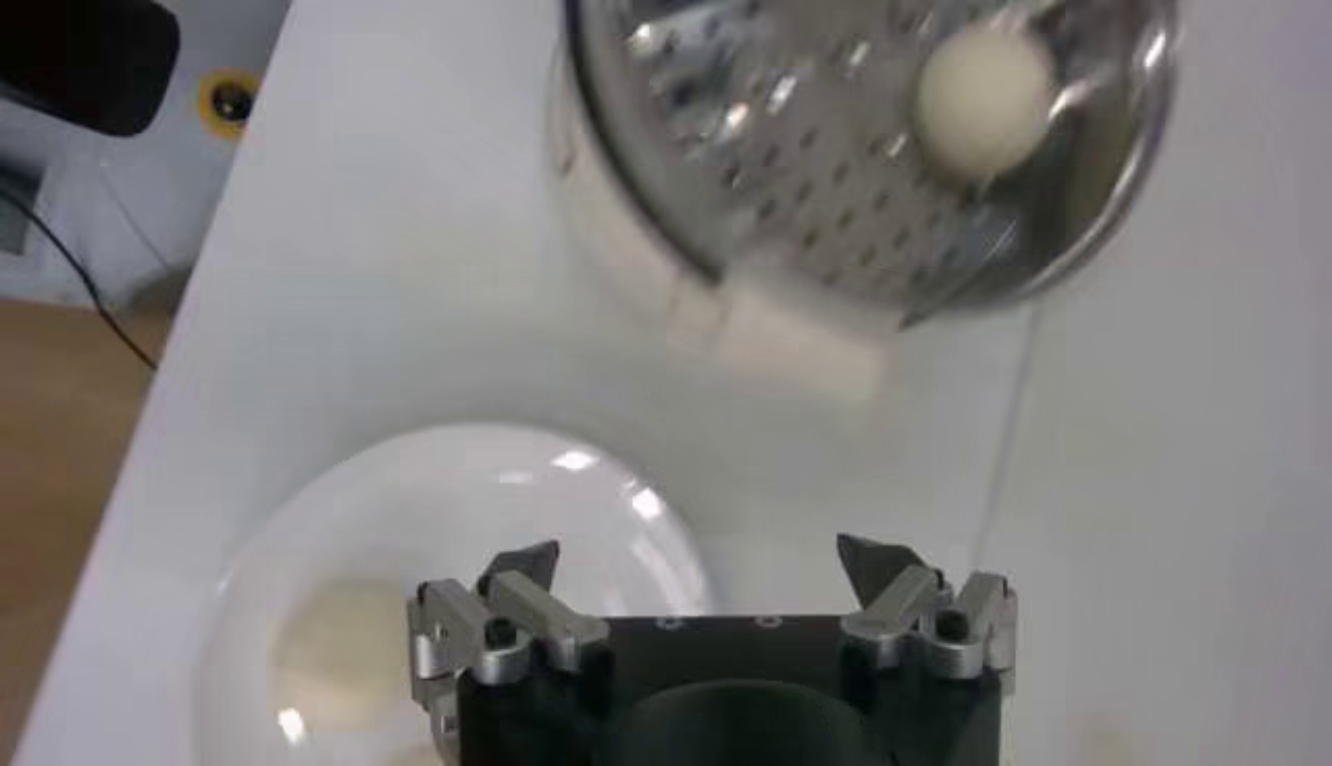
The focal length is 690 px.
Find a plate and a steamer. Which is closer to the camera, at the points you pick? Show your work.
Plate: at (448, 552), depth ≈ 43.1 cm
Steamer: at (835, 144), depth ≈ 36.0 cm
Comparison: 36.0 < 43.1
Closer: steamer
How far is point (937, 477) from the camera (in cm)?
54.5
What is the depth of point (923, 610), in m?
0.162
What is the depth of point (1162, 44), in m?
0.344
